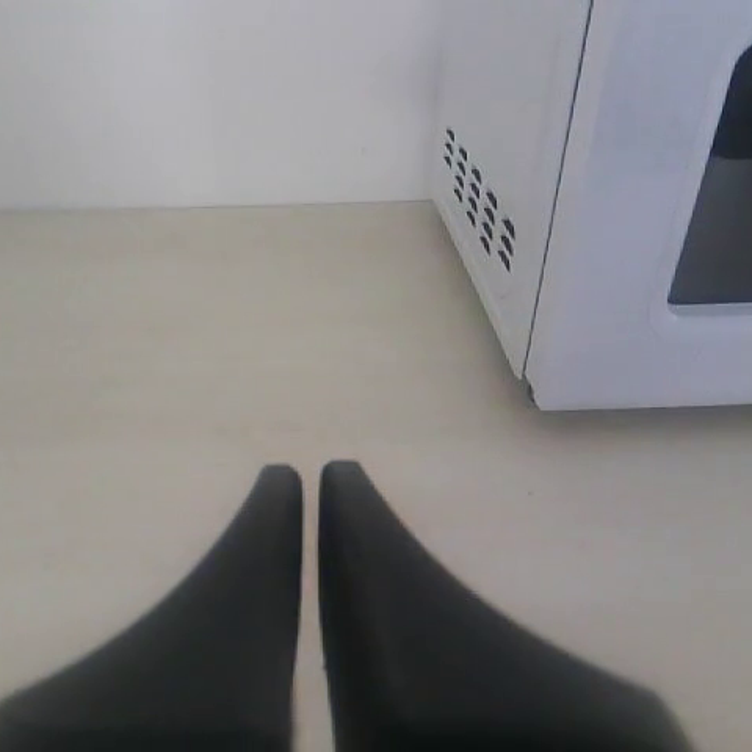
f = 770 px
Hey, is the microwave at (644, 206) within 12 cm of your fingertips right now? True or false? False
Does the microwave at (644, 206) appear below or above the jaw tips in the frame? Above
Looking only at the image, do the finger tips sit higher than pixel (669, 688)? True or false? True
